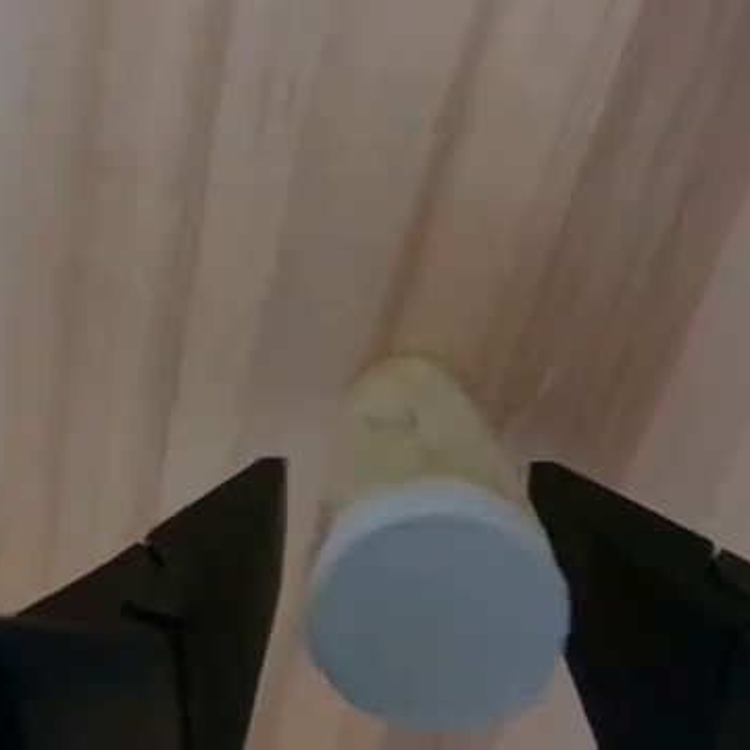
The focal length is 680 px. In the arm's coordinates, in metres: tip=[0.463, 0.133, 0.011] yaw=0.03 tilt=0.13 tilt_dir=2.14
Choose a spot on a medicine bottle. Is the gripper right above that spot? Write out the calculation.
Medicine bottle: pixel (426, 563)
Where the gripper would land: (421, 499)
Offset right in the image: about -0.001 m
Offset up in the image: about 0.016 m (measured in the arm's xy plane; from this camera angle, the point appears below the landing spot)
Image right, in the arm's axes = (cos(yaw), sin(yaw)) = (cos(0.03), sin(0.03)) = (1.000, 0.030)
Image up, in the arm's axes = (-sin(yaw), cos(yaw)) = (-0.030, 1.000)
Move = offset right * image right + offset up * image up = -0.001 * (1.000, 0.030) + 0.016 * (-0.030, 1.000) = (-0.001, 0.016) m
Goal = tip + move = (0.463, 0.133) + (-0.001, 0.016) = (0.462, 0.149) m
Distance to move = sqrt((-0.001)^2 + 0.016^2) = 0.016 m
Lined up (within 0.02 m)? 0.016 < 0.02, so yes
